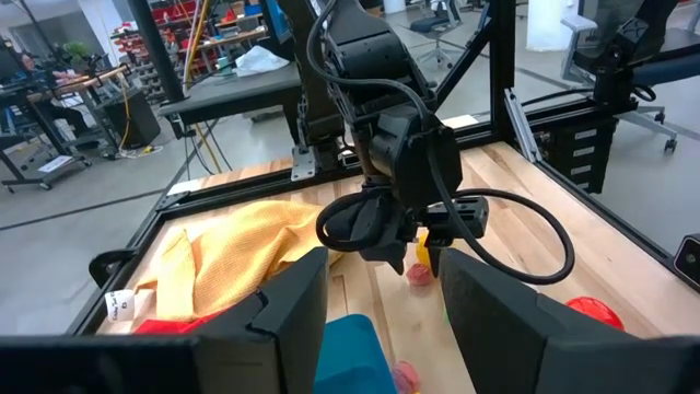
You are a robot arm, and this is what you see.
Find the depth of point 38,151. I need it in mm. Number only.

4710

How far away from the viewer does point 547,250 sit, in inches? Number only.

22.6

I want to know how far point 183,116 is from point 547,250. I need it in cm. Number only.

119.7

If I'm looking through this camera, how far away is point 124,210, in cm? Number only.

339.7

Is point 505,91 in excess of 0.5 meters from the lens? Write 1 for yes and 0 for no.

1

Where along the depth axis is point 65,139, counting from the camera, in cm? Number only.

477.2

